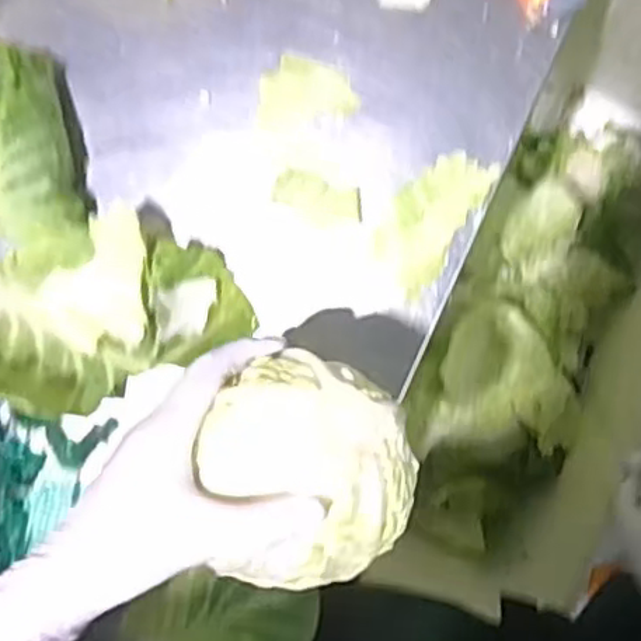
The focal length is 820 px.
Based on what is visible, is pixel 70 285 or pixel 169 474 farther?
pixel 70 285

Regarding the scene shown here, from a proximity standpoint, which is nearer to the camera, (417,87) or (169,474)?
(169,474)

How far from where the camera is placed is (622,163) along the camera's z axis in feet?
3.40

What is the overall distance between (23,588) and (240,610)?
0.25m

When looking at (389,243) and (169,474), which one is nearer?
(169,474)

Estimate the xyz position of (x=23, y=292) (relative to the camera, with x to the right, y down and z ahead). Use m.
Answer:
(-0.188, -0.016, 0.604)

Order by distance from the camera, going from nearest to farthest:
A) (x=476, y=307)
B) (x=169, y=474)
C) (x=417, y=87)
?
(x=169, y=474), (x=417, y=87), (x=476, y=307)

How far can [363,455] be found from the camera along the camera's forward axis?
395 mm

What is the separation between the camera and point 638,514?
0.52m

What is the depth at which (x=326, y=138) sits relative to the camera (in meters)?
0.60

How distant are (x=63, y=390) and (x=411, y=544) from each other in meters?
0.50

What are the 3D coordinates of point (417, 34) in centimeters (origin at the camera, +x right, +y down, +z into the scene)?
(7.1, -20.0, 59.1)

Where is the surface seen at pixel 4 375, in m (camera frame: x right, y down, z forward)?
(-0.194, 0.037, 0.584)

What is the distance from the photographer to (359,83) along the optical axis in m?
0.59

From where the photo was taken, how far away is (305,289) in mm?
602

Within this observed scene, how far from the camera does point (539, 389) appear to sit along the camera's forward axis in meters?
0.92

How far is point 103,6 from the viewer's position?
0.61 meters

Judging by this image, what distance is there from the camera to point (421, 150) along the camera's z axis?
58.8 centimetres

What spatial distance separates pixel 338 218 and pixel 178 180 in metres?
0.11

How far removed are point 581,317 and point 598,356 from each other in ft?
0.18

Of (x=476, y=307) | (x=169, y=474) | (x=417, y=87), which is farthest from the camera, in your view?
(x=476, y=307)

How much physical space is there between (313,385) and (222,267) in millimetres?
214

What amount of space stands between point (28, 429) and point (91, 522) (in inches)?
9.60
